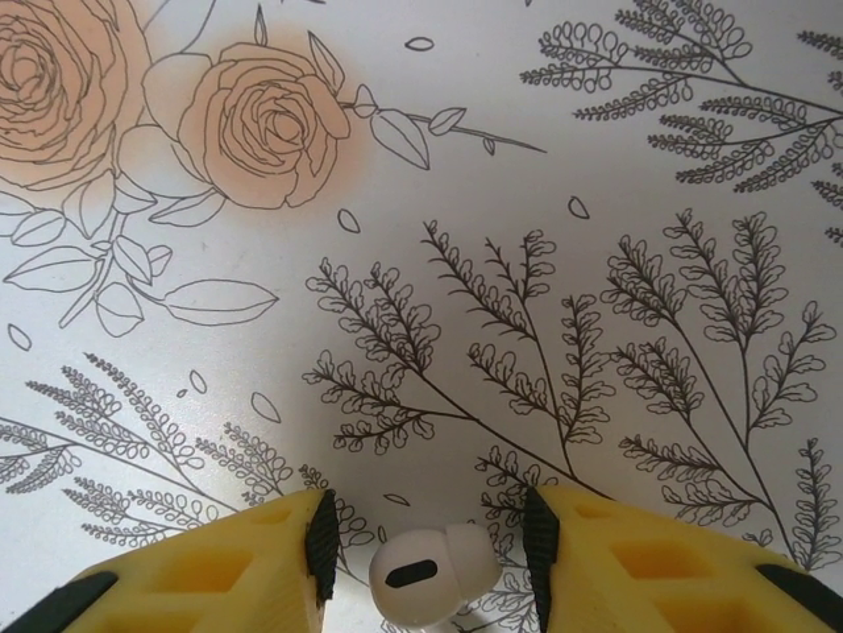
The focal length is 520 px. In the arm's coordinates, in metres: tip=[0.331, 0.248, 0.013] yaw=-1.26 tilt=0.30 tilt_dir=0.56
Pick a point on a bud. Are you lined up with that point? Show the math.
Bud: pixel (427, 569)
Where the gripper would land: (431, 512)
Gap right in the image ≈ 0.000 m
Gap up in the image ≈ -0.004 m
Image right, in the arm's axes = (cos(yaw), sin(yaw)) = (cos(-1.26), sin(-1.26)) = (0.306, -0.952)
Image up, in the arm's axes = (-sin(yaw), cos(yaw)) = (0.952, 0.306)
Move = gap right × image right + gap up × image up = 0.000 × (0.306, -0.952) + (-0.004) × (0.952, 0.306) = (-0.004, -0.001) m
New position = tip + move = (0.331, 0.248) + (-0.004, -0.001) = (0.327, 0.247) m
Length of the move = √((-0.004)² + (-0.001)²) = 0.004 m
Lined up (within 0.02 m)? 0.004 < 0.02, so yes
